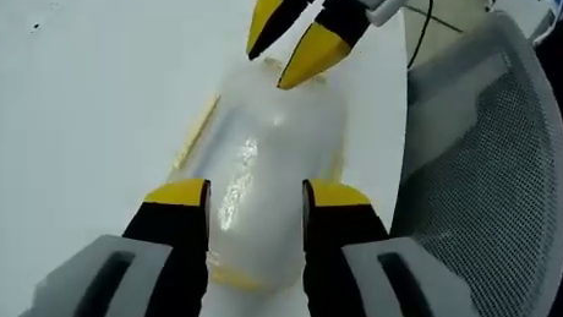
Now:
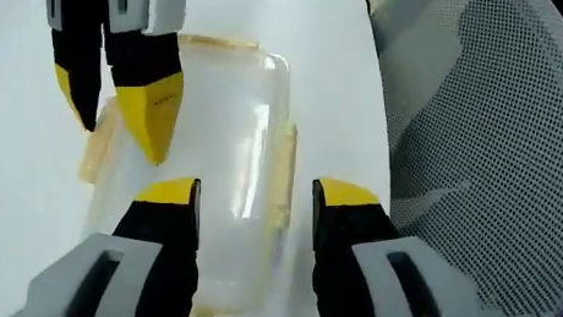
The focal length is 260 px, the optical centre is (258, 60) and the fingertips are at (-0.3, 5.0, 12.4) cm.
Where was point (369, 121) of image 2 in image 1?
[391, 158]
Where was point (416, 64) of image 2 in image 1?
[437, 122]
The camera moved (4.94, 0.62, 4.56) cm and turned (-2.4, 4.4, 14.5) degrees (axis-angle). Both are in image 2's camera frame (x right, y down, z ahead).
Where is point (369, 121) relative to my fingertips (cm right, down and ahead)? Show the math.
In image 1: (391, 158)
Lens distortion: too large to triangulate
Depth ≈ 22.0 cm
Right of the camera ≈ 10.2 cm
Down from the camera ≈ 5.6 cm
Offset = (right, down, depth) − fingertips = (10.2, 5.6, 22.0) − (-0.3, 5.0, 12.4) = (10.5, 0.6, 9.6) cm
Between the fingers? no
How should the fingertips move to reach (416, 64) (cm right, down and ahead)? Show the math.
In image 1: (437, 122)
Lens distortion: too large to triangulate
Depth ≈ 24.3 cm
Right of the camera ≈ 17.1 cm
Down from the camera ≈ 0.4 cm
Offset = (right, down, depth) − fingertips = (17.1, 0.4, 24.3) − (-0.3, 5.0, 12.4) = (17.4, -4.6, 11.9) cm
Between the fingers? no
